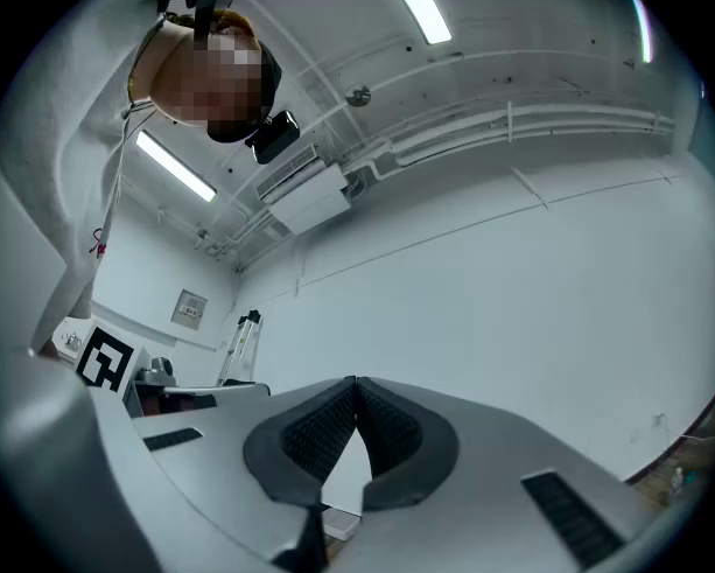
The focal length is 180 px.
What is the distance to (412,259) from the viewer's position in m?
1.389

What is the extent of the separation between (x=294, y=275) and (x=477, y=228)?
196.1 centimetres

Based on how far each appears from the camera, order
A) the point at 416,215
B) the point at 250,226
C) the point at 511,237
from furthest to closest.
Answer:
the point at 250,226 > the point at 416,215 > the point at 511,237

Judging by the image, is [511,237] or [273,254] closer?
[511,237]

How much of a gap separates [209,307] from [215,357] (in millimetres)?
795

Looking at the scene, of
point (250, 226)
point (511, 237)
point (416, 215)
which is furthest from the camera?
point (250, 226)

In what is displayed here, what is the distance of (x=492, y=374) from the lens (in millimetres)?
788

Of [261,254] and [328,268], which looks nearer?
[328,268]

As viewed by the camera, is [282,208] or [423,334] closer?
[423,334]

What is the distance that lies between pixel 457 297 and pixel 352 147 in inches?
71.73

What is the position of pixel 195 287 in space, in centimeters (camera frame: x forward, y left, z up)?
(218.5, 254.6, -2.1)

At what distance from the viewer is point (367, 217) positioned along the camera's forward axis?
6.308 ft

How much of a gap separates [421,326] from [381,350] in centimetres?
31.8

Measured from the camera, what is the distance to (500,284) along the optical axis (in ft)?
3.172

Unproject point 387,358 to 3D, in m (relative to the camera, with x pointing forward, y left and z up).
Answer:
(1.127, -0.204, -0.486)

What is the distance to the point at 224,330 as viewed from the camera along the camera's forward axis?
2320 millimetres

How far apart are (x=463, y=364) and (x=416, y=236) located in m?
1.071

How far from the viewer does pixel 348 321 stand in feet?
4.658

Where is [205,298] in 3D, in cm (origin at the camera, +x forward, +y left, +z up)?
(229.5, 242.1, -18.9)

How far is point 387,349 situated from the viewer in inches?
45.62

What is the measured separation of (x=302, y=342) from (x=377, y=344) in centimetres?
73.9

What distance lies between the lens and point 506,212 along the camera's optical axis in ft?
3.676

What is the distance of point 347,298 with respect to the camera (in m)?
1.537
